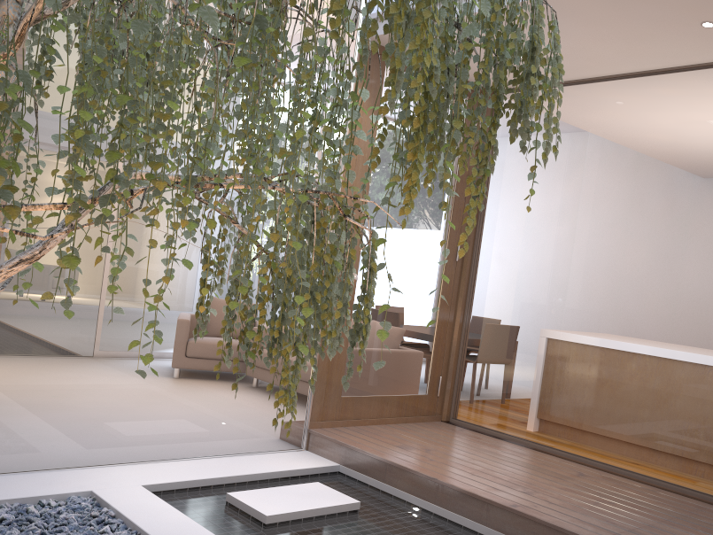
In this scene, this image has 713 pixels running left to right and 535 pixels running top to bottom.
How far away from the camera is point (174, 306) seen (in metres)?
4.42

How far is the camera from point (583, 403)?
448cm

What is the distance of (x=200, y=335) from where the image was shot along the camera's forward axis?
275 centimetres

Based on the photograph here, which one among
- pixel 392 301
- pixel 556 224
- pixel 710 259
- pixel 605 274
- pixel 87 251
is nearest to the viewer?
pixel 710 259

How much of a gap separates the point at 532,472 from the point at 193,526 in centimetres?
178

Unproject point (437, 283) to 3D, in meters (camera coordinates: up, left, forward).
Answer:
(-0.11, -0.56, 5.40)

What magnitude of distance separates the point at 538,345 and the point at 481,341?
1.84 feet

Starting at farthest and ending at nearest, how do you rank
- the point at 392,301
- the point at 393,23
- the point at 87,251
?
the point at 392,301 → the point at 87,251 → the point at 393,23

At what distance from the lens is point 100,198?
1302 millimetres

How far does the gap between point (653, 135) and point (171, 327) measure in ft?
9.59

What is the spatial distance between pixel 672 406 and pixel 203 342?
8.76ft

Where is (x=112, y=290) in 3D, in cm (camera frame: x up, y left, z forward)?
(-5, 50, 178)

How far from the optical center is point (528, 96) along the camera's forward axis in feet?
5.72

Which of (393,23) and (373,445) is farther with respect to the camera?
(373,445)

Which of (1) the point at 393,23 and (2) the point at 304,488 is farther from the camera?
(2) the point at 304,488

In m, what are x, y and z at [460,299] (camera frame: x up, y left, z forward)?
(-0.23, -0.74, 5.48)

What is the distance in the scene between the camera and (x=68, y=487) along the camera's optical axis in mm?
3885

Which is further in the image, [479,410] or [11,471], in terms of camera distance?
[479,410]

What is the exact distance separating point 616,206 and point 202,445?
109 inches

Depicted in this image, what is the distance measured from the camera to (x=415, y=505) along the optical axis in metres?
3.97

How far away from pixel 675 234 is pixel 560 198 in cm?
97

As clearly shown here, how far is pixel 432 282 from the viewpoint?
5372 millimetres

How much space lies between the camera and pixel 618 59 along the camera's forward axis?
14.1ft
